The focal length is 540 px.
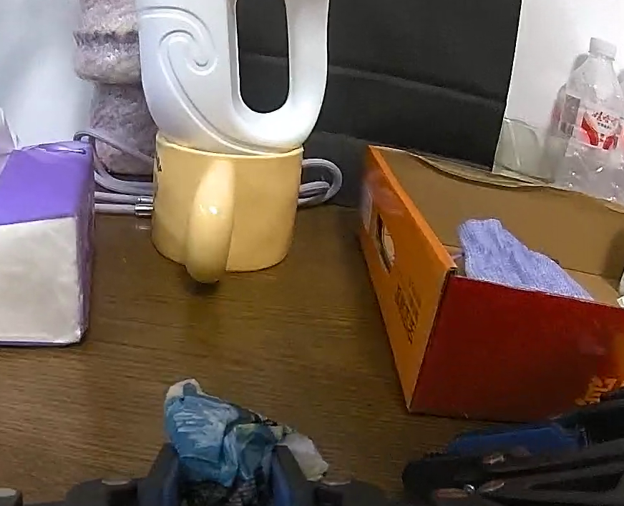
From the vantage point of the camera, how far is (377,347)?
11.01 inches

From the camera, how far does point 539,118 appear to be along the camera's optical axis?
572 mm

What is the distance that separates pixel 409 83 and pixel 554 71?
224 millimetres

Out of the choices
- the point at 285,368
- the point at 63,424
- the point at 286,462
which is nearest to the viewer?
the point at 286,462

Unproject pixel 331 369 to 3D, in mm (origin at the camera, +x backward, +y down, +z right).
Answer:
(-254, 56, 10)

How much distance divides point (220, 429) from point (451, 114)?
39.7 cm

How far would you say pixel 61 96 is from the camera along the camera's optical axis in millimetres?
562

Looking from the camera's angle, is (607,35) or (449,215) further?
(607,35)

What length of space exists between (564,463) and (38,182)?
0.24 meters

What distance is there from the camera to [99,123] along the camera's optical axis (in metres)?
0.48

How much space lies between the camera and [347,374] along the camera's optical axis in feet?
0.83

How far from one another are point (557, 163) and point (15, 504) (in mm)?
595

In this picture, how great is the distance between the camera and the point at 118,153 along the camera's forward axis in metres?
0.48

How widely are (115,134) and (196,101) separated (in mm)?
227

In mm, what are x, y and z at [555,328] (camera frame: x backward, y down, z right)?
(-211, 29, 105)

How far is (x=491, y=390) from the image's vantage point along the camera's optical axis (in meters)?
0.23

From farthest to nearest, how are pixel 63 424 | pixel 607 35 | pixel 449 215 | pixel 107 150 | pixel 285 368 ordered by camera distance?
1. pixel 607 35
2. pixel 107 150
3. pixel 449 215
4. pixel 285 368
5. pixel 63 424

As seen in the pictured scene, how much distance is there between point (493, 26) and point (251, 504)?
0.44 metres

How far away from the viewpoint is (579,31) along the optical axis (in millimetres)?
525

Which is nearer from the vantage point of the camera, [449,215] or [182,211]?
[182,211]

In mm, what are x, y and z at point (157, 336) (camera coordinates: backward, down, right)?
(-254, 41, -76)

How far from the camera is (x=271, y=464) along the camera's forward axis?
0.421 feet

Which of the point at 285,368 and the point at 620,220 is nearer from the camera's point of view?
the point at 285,368
